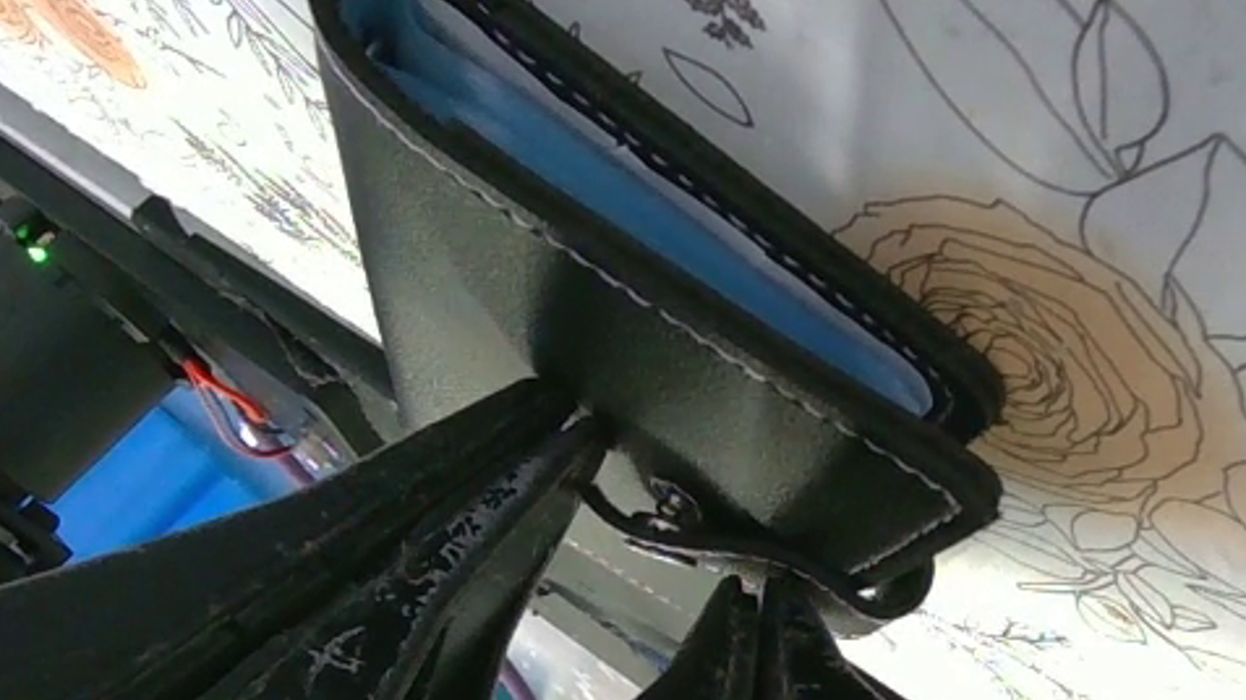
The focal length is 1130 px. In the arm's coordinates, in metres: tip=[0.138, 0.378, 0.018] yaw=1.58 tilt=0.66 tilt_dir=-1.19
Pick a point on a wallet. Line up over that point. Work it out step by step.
Wallet: pixel (586, 257)
Going straight down, the gripper lands at: (826, 510)
Offset right in the image: about -0.019 m
Offset up in the image: about 0.057 m
Image right, in the arm's axes = (cos(yaw), sin(yaw)) = (cos(1.58), sin(1.58)) = (-0.009, 1.000)
Image up, in the arm's axes = (-sin(yaw), cos(yaw)) = (-1.000, -0.009)
Move = offset right * image right + offset up * image up = -0.019 * (-0.009, 1.000) + 0.057 * (-1.000, -0.009) = (-0.057, -0.020) m
Goal = tip + move = (0.138, 0.378) + (-0.057, -0.020) = (0.081, 0.358) m
Length of the move = sqrt((-0.057)^2 + (-0.020)^2) = 0.060 m
Already lined up (within 0.02 m)? 0.060 >= 0.02, so no
